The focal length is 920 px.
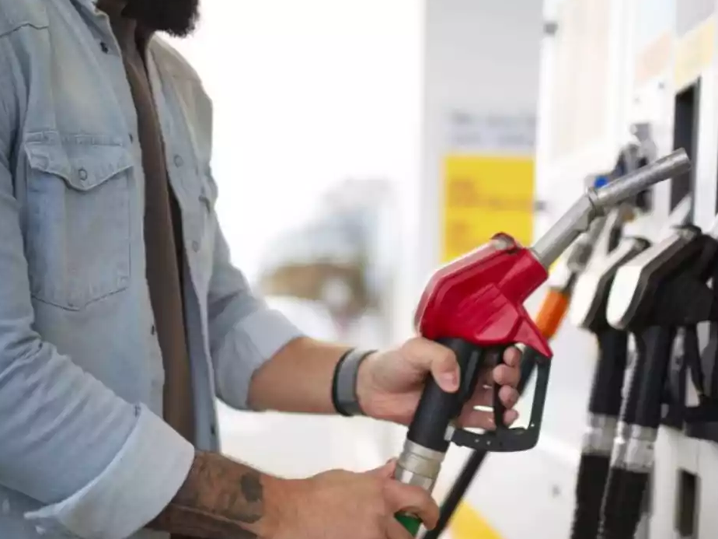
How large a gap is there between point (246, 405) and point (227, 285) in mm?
147

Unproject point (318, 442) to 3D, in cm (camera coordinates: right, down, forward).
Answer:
(-13, 58, 313)

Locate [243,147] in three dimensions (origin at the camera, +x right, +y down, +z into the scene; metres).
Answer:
(-0.36, -0.38, 2.88)

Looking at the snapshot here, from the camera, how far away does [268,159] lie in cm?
292

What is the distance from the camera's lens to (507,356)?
72cm

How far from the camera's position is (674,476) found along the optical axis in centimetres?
99

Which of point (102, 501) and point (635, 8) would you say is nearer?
point (102, 501)

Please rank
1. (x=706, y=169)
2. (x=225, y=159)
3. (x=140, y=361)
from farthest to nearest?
(x=225, y=159)
(x=706, y=169)
(x=140, y=361)

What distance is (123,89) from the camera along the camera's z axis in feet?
2.75

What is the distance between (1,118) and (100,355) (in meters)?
0.21

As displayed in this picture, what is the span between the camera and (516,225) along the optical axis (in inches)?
110

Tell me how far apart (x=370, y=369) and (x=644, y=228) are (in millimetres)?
412

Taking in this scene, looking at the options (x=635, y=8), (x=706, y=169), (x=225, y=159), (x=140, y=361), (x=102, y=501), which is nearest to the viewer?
(x=102, y=501)

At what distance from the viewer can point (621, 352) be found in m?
0.88

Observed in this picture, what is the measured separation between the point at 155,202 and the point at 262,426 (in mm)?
2275

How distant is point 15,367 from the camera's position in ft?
2.09

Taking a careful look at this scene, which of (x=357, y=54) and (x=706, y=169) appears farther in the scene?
(x=357, y=54)

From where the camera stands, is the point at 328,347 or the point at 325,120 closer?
the point at 328,347

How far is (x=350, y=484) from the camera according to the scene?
69 centimetres

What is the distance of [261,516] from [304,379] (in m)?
0.34

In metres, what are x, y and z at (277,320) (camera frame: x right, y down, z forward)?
(-0.10, 0.06, 1.09)

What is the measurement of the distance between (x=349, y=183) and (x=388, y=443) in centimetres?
87

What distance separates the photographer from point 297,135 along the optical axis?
2942 millimetres
